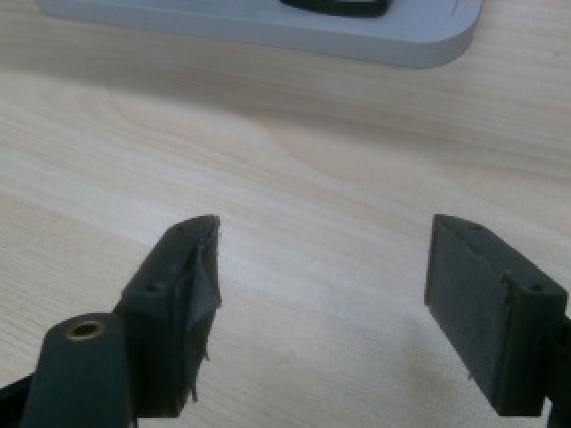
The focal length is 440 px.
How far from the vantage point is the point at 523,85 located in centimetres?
16.7

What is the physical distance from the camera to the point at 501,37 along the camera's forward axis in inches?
7.13

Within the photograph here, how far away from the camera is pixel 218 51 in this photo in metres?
0.20

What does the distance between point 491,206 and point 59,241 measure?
154 millimetres

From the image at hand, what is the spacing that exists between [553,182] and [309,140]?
8.5 centimetres

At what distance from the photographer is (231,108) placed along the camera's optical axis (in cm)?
18.3

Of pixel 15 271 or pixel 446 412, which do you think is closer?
pixel 446 412

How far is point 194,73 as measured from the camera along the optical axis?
0.20m

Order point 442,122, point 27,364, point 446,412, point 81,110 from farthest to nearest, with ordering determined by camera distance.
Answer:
point 81,110 > point 442,122 > point 27,364 > point 446,412

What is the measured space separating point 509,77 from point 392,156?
0.192 feet

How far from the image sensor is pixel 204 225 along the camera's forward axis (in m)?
0.09

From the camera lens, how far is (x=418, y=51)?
17.2 centimetres

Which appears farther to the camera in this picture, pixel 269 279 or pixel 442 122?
pixel 442 122

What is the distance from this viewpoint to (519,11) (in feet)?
0.61

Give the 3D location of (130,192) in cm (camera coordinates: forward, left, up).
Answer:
(16.9, 6.0, 0.8)

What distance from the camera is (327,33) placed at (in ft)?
0.60

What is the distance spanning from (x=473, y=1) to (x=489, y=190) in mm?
83

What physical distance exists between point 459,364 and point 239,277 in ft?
0.23

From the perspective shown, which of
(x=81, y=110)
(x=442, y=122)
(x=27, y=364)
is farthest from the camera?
(x=81, y=110)

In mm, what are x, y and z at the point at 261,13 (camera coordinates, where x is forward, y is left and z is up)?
(192, 11, 88)

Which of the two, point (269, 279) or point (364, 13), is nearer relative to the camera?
point (269, 279)

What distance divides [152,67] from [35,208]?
0.270 ft

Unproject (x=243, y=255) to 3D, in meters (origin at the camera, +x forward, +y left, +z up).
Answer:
(0.148, 0.014, -0.014)
